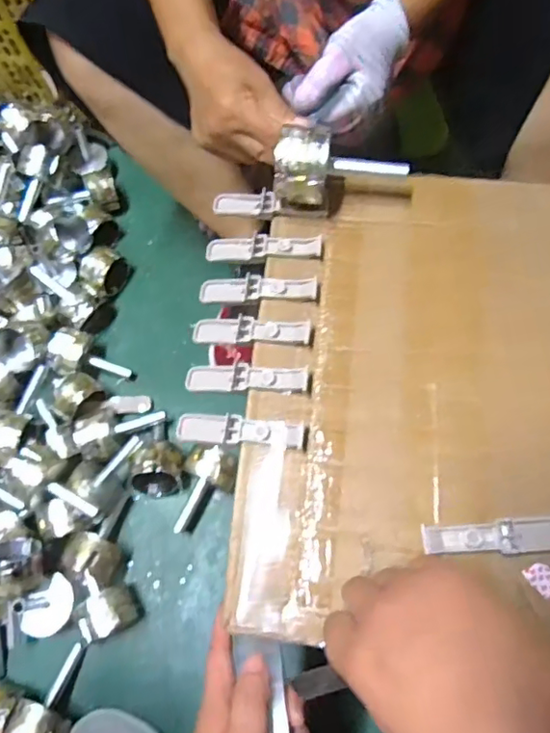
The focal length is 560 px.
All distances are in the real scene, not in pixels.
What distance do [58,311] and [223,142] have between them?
0.398 m

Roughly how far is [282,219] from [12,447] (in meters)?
0.392

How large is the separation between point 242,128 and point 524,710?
1.345ft

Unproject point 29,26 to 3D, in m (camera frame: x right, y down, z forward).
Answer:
(-0.226, -0.314, 0.491)

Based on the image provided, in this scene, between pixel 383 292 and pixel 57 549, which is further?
pixel 57 549

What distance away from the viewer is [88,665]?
0.655 metres

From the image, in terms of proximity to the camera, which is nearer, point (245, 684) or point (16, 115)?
point (245, 684)

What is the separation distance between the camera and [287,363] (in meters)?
0.440

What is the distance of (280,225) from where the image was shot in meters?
0.481

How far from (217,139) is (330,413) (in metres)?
0.249

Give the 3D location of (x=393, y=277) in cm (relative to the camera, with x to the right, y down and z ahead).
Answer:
(9.7, -7.4, 46.1)

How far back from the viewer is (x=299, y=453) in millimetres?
412

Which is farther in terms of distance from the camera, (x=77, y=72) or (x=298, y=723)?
(x=77, y=72)

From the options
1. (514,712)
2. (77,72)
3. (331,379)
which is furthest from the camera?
(77,72)

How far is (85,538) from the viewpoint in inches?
25.13

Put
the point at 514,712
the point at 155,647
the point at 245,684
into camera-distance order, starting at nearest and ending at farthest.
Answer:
the point at 514,712 < the point at 245,684 < the point at 155,647

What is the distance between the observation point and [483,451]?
40.8 centimetres

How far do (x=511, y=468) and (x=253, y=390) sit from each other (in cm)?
19.0

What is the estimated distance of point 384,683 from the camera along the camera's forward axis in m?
0.262

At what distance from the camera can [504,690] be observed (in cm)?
23.5

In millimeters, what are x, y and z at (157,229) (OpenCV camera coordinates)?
(-179, -210, 841)

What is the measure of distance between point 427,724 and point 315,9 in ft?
2.188

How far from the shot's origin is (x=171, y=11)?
0.461 meters
